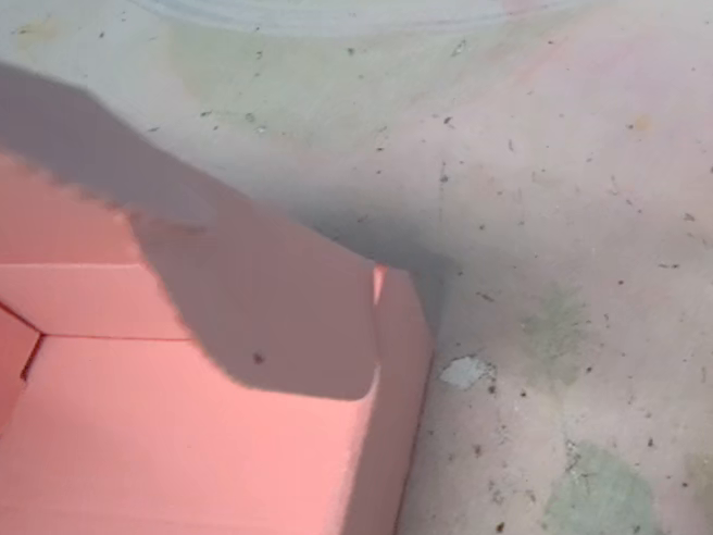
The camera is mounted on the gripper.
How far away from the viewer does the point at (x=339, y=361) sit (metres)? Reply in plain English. Looking through the camera, the point at (x=339, y=361) is about 0.170 metres away.
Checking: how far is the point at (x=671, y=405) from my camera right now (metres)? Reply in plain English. The estimated depth of the point at (x=671, y=405) from the camera is 0.195 metres.
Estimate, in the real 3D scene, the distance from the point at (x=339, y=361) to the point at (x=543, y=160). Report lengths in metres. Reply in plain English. A straight line from the point at (x=339, y=361) to the point at (x=543, y=160) would be 0.127 metres long.
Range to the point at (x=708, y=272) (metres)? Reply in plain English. The point at (x=708, y=272) has a depth from the camera of 0.211 metres.
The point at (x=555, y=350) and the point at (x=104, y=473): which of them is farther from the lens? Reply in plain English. From the camera's viewpoint, the farther of the point at (x=555, y=350) and the point at (x=104, y=473) is the point at (x=104, y=473).
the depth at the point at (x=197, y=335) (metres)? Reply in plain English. From the look of it, the point at (x=197, y=335) is 0.130 metres from the camera.
